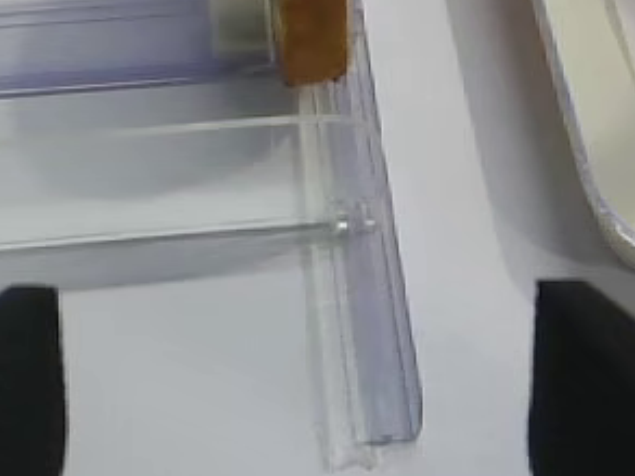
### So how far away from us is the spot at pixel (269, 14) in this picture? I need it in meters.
0.312 meters

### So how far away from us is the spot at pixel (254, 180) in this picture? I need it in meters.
0.345 meters

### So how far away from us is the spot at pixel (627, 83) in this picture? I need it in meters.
0.350 meters

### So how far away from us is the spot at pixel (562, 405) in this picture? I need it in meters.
0.112 meters

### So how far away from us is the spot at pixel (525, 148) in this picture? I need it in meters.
0.350 meters

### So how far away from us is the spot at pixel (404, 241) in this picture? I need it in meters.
0.335 meters

